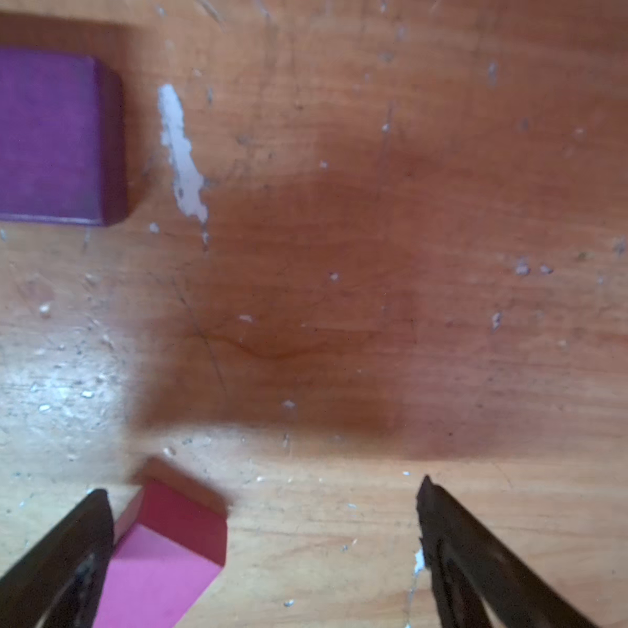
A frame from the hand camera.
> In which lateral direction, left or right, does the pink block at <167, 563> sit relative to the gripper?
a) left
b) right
a) left
